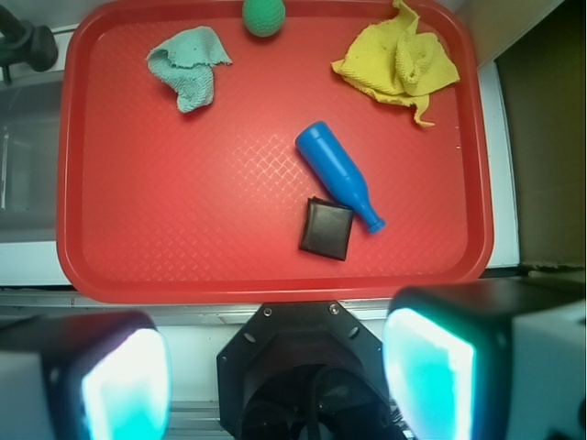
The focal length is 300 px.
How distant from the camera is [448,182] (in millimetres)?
294

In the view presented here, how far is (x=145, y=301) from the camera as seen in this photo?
26.8 centimetres

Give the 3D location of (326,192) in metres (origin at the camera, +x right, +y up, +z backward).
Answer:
(0.046, 0.031, -0.289)

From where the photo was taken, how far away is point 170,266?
0.917 ft

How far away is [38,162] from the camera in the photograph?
0.29m

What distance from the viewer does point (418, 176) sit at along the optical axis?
29.3 cm

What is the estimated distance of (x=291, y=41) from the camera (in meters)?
0.30

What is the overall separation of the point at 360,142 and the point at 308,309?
0.546ft

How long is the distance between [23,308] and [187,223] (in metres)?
0.19

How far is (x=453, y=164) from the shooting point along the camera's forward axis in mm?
296

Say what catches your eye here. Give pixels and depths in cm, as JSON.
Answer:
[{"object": "yellow cloth", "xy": [402, 61], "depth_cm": 27.2}, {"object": "red tray", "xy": [182, 229], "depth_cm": 28.2}, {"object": "blue cloth", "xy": [188, 67], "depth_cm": 26.4}, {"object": "green ball", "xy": [263, 16], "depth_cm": 26.7}, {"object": "bright blue plastic bottle", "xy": [339, 173], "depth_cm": 26.5}, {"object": "small black block", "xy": [326, 229], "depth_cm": 26.5}]

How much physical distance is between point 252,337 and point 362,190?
16.1 cm

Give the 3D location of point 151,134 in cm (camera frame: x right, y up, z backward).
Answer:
(-12.2, 8.7, -28.8)

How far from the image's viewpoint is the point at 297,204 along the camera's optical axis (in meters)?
0.29

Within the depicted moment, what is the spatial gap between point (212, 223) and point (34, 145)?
20.2 cm
